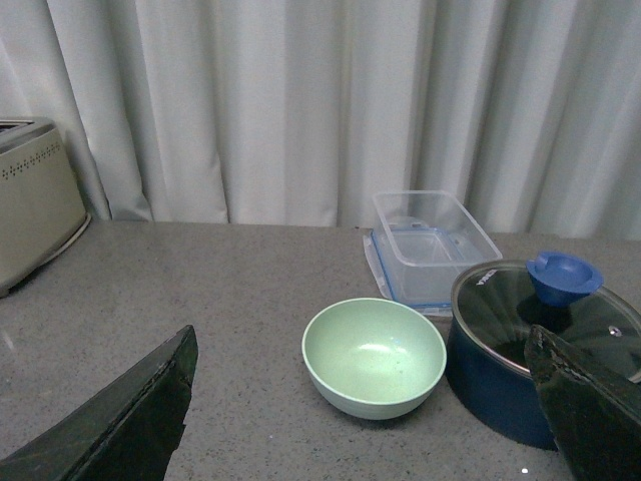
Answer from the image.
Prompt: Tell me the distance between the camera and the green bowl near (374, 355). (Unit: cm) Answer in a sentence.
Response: The z-distance from the camera to the green bowl near (374, 355) is 44.0cm.

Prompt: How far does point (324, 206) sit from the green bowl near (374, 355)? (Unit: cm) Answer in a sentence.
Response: distance from the green bowl near (374, 355) to point (324, 206) is roughly 31.6cm

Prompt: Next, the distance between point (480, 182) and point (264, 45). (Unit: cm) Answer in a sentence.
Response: The distance of point (480, 182) from point (264, 45) is about 41.6cm.

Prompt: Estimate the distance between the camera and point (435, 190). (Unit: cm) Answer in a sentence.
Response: The estimated depth of point (435, 190) from the camera is 67.8cm.

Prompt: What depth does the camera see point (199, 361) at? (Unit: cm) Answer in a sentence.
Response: Point (199, 361) is at a depth of 44.3cm.

